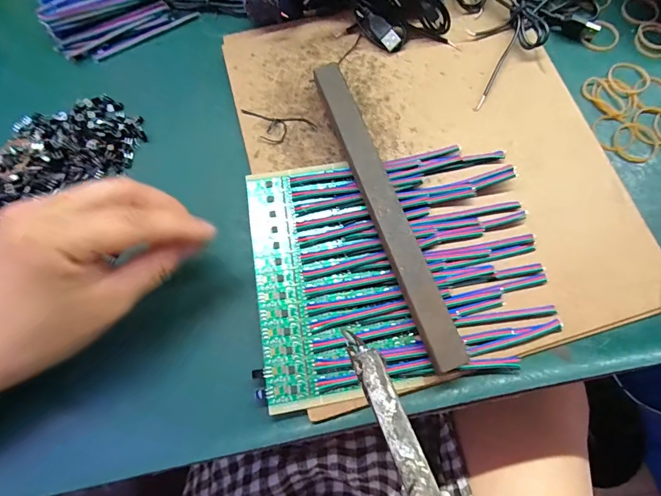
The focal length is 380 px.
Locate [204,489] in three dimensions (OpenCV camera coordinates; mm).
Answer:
(-125, 244, 393)

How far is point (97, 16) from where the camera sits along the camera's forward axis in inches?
13.75

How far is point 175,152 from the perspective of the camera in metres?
0.32

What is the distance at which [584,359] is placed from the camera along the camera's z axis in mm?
229

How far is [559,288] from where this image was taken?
9.47 inches

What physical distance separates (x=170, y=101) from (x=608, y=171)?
0.35 meters

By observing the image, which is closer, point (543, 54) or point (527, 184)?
point (527, 184)

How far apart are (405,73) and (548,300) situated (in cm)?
21.0

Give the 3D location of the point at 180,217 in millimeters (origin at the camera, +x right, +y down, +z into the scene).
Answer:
(-83, -17, 221)

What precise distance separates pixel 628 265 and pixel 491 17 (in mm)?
234

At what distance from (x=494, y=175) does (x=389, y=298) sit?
117 millimetres

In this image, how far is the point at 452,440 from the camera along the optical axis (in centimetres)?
37.9

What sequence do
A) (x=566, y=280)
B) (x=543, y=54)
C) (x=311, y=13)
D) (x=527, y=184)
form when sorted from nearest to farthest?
(x=566, y=280), (x=527, y=184), (x=543, y=54), (x=311, y=13)

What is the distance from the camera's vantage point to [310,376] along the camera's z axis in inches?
9.48

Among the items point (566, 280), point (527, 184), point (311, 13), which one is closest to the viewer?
point (566, 280)

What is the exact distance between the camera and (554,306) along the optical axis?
0.24m

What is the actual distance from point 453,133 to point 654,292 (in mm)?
176

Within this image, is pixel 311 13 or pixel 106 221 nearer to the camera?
pixel 106 221

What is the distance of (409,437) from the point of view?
16.4cm

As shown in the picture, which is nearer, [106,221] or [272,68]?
[106,221]

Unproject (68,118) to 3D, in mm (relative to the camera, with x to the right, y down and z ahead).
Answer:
(-208, -104, 321)

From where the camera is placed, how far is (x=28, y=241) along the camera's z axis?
180 millimetres

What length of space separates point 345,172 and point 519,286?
0.481 feet
